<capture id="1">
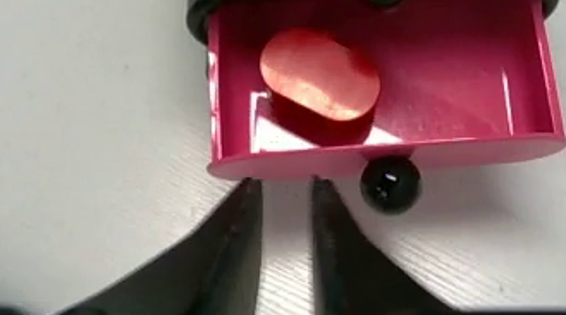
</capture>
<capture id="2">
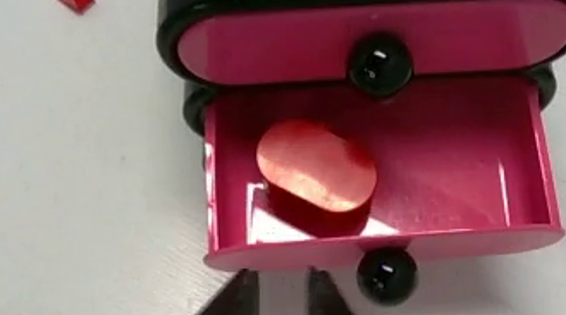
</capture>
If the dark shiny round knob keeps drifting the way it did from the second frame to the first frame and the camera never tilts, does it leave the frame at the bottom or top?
top
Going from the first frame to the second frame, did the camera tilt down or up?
up
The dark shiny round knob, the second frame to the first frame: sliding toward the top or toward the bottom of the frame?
toward the top
